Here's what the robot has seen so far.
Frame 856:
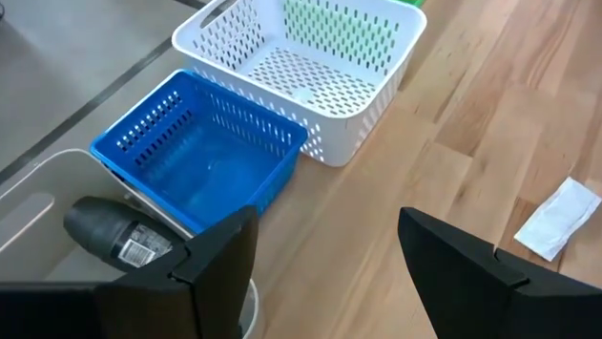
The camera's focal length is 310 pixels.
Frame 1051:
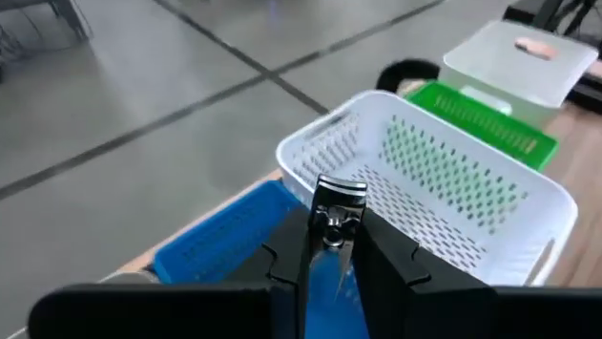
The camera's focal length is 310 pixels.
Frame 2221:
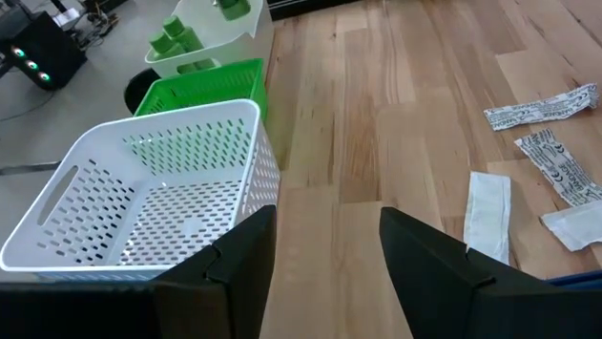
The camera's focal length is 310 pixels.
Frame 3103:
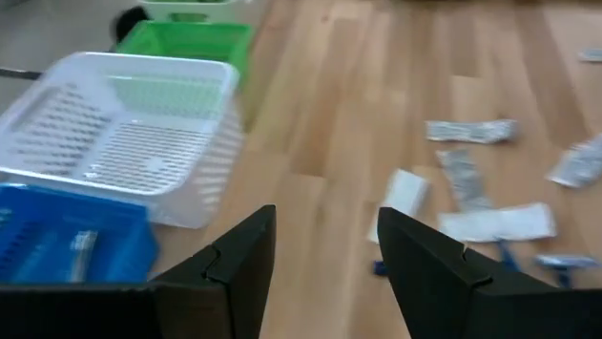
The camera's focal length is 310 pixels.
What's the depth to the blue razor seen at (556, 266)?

239 mm

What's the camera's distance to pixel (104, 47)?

2035 mm

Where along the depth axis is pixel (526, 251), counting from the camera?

255 mm

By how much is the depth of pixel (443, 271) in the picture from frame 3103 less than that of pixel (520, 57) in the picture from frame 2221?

258 mm

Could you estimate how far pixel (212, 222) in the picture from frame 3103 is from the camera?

296 mm

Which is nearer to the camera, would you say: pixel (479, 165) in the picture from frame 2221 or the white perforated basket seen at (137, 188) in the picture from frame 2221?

pixel (479, 165) in the picture from frame 2221

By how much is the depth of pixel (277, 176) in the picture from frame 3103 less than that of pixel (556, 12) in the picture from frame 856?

62 mm

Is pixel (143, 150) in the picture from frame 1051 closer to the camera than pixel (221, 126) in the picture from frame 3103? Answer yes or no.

no

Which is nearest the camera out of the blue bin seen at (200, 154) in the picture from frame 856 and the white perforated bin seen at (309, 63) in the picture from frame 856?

the blue bin

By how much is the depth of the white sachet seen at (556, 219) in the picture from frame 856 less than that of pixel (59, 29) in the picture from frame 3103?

1956 mm

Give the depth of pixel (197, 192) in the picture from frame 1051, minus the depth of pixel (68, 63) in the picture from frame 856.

-396 mm

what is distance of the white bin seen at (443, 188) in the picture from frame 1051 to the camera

307 mm

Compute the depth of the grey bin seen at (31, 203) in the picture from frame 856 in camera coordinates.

228 mm

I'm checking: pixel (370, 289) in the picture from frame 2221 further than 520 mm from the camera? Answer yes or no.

no

